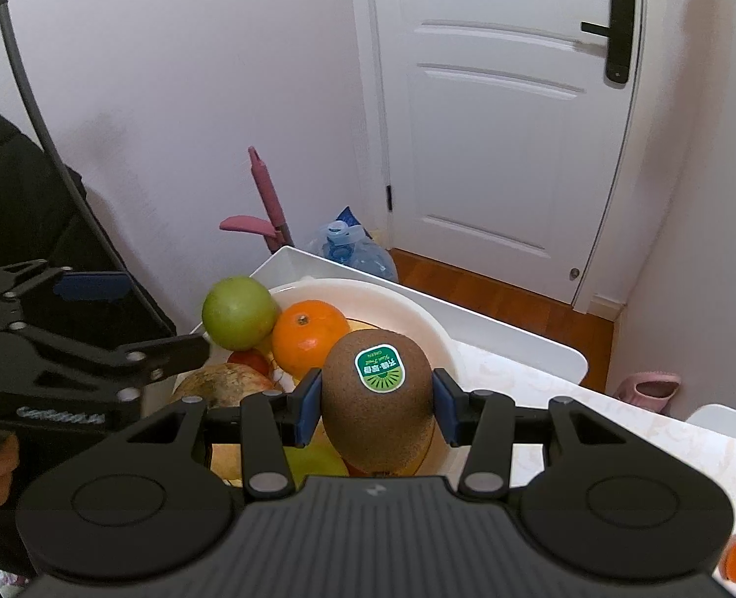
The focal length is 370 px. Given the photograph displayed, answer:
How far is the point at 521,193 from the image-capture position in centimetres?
105.0

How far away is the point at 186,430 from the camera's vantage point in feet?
0.24

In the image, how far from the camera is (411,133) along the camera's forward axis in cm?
111.5

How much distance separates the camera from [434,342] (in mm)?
250

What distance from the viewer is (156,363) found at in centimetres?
13.8

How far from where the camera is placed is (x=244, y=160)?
2.618 feet

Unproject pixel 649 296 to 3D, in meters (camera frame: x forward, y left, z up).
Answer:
(0.831, -0.810, 0.003)

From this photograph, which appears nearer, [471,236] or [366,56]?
[366,56]

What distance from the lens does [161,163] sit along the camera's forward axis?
2.005 ft

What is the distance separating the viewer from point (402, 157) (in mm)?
1201

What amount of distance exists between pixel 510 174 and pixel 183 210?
0.92m

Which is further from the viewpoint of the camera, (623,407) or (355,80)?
(355,80)

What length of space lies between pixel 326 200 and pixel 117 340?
805mm

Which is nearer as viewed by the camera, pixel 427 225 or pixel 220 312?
pixel 220 312

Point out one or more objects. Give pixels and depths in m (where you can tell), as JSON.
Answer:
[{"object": "table", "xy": [661, 441]}, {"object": "stickered kiwi", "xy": [376, 400], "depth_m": 0.120}]

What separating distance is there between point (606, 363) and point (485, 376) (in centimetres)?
109.5

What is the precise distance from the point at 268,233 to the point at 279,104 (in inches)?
20.47

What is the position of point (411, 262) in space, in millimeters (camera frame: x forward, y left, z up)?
(1480, -177, 149)
